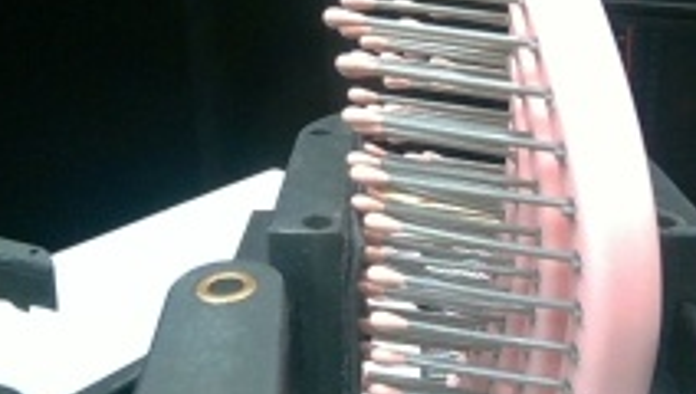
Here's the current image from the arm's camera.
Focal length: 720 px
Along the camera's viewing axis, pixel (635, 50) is 1.96 meters out.
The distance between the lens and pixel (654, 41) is 1.94 meters.
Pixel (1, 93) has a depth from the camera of 1.18 meters.
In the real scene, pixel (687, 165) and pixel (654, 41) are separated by 0.37 meters, point to point.
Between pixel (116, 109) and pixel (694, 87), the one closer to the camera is pixel (116, 109).
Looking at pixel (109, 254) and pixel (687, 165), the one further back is pixel (687, 165).
